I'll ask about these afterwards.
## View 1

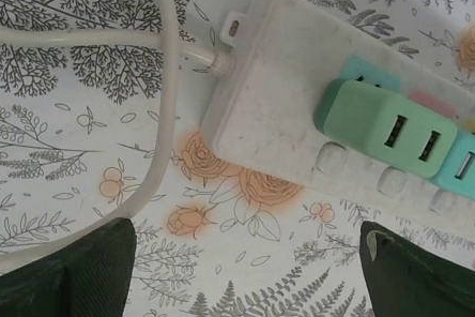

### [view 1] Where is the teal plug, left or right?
right

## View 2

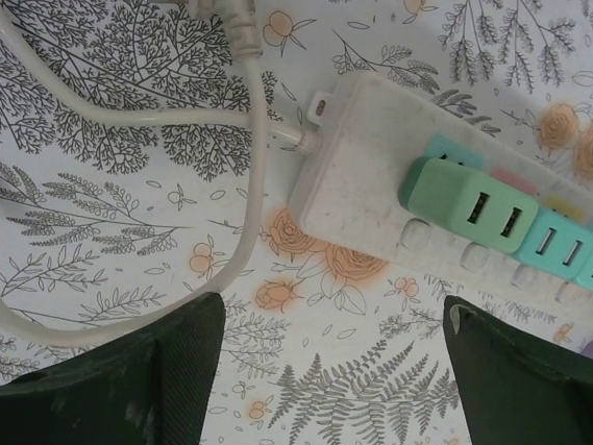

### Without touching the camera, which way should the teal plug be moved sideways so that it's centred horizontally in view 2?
left

